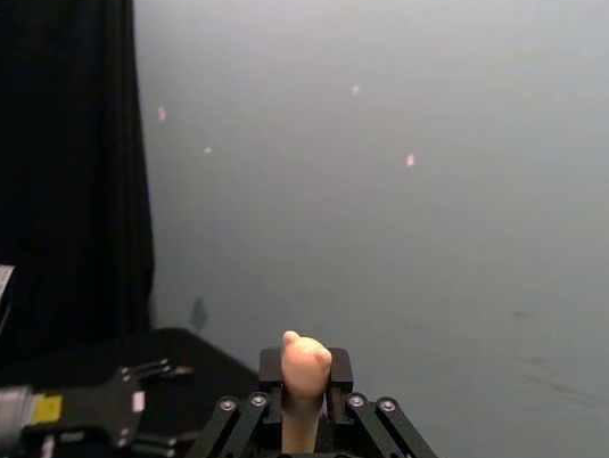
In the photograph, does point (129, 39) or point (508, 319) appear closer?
point (508, 319)

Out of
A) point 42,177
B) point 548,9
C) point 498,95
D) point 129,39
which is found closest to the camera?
point 548,9

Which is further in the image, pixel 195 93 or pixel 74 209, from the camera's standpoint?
pixel 74 209

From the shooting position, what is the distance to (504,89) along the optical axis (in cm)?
41.4

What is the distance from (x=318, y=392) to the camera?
0.488 feet

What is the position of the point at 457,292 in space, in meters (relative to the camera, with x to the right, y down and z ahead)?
(0.158, 0.065, 0.473)

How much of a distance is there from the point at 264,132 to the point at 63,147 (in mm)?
512

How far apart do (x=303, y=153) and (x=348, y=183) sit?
93 mm

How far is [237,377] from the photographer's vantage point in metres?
0.734

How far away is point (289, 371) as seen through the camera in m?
0.148

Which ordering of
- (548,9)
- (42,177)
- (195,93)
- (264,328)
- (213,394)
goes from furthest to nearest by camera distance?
(42,177)
(195,93)
(264,328)
(213,394)
(548,9)

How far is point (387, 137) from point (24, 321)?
0.838 m

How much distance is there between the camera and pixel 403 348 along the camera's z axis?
1.743ft

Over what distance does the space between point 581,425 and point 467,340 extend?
0.378ft

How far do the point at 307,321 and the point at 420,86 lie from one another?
0.355m

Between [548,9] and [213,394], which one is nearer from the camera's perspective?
[548,9]

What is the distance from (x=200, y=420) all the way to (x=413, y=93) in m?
0.503

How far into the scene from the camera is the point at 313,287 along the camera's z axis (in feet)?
2.079

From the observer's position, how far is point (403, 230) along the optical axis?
51.3 centimetres

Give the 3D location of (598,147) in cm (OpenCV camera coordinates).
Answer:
(23.5, -6.5, 36.7)

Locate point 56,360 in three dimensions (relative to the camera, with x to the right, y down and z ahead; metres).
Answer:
(-0.440, 0.234, 0.773)

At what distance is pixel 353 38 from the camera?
536 millimetres

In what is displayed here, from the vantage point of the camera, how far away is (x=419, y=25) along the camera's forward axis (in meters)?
0.470
